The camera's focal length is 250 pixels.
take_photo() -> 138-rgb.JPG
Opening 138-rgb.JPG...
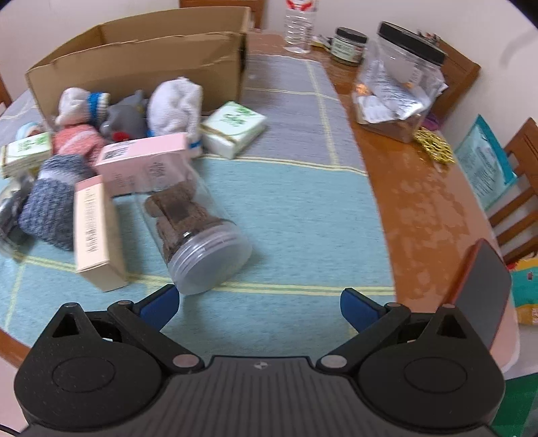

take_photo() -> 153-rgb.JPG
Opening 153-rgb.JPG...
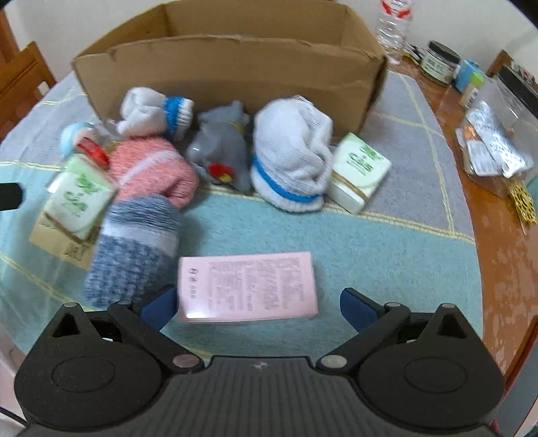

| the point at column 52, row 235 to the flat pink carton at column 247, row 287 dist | 8.2 inches. |
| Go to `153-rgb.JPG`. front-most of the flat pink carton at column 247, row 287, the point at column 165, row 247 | The flat pink carton at column 247, row 287. |
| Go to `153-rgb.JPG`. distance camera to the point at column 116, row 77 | 6.8 inches. |
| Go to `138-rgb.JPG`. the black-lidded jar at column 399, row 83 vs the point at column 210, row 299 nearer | The point at column 210, row 299. |
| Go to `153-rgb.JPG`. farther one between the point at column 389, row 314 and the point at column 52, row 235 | The point at column 52, row 235. |
